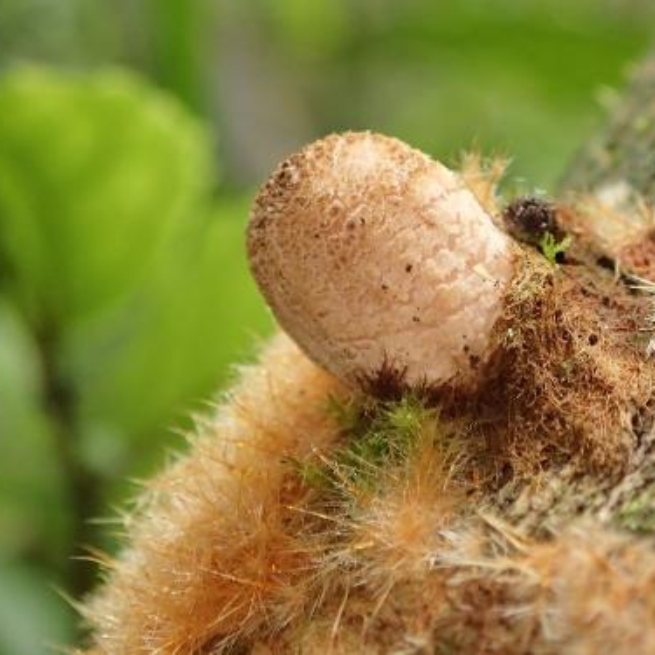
Width of the mushroom at (381,262) please. I need it in centimetres. Reply in plain English.
Close to 1.2 cm.
